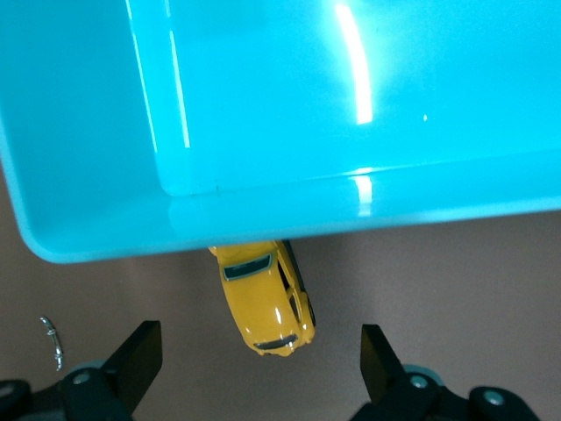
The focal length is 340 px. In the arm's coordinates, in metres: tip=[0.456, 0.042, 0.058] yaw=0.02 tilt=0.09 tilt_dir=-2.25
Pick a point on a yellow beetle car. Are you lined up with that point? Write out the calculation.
Yellow beetle car: pixel (266, 294)
Where the gripper would land: (269, 311)
Offset right in the image ≈ -0.001 m
Offset up in the image ≈ 0.011 m
Image right, in the arm's axes = (cos(yaw), sin(yaw)) = (cos(0.02), sin(0.02)) = (1.000, 0.020)
Image up, in the arm's axes = (-sin(yaw), cos(yaw)) = (-0.020, 1.000)
Move = offset right × image right + offset up × image up = -0.001 × (1.000, 0.020) + 0.011 × (-0.020, 1.000) = (-0.001, 0.011) m
New position = tip + move = (0.456, 0.042) + (-0.001, 0.011) = (0.455, 0.053) m
Length of the move = √((-0.001)² + 0.011²) = 0.011 m
Lined up (within 0.02 m)? 0.011 < 0.02, so yes
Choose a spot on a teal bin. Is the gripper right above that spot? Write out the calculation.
Teal bin: pixel (168, 124)
Where the gripper would land: (269, 311)
Offset right in the image ≈ -0.063 m
Offset up in the image ≈ 0.111 m
Image right, in the arm's axes = (cos(yaw), sin(yaw)) = (cos(0.02), sin(0.02)) = (1.000, 0.020)
Image up, in the arm's axes = (-sin(yaw), cos(yaw)) = (-0.020, 1.000)
Move = offset right × image right + offset up × image up = -0.063 × (1.000, 0.020) + 0.111 × (-0.020, 1.000) = (-0.065, 0.110) m
New position = tip + move = (0.456, 0.042) + (-0.065, 0.110) = (0.391, 0.152) m
Length of the move = √((-0.065)² + 0.110²) = 0.128 m
Lined up (within 0.02 m)? 0.128 ≥ 0.02, so no
